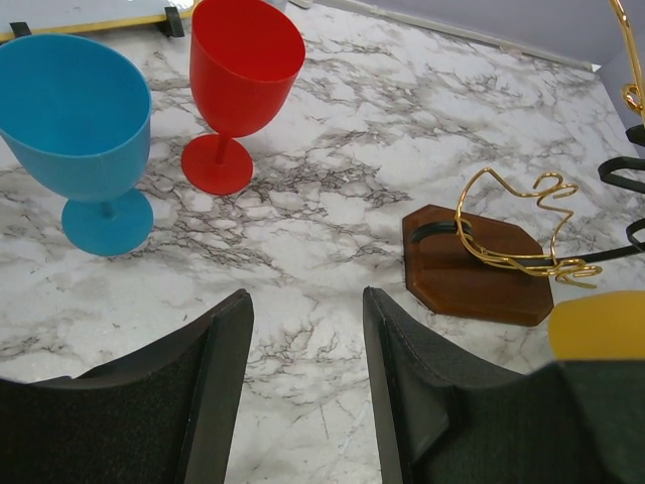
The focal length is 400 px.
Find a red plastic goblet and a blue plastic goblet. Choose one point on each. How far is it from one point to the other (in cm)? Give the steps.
Red plastic goblet: pixel (247, 50), depth ≈ 32.2 cm
Blue plastic goblet: pixel (75, 100), depth ≈ 25.9 cm
Gap in the image plane ≈ 12.0 cm
Depth gap = 32.2 - 25.9 = 6.3 cm
Straight-line distance = √(gap in the image plane² + depth gap²) = √(12.0² + 6.3²) = 13.6 cm
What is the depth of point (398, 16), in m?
0.65
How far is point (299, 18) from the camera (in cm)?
55.8
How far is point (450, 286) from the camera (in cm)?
45.1
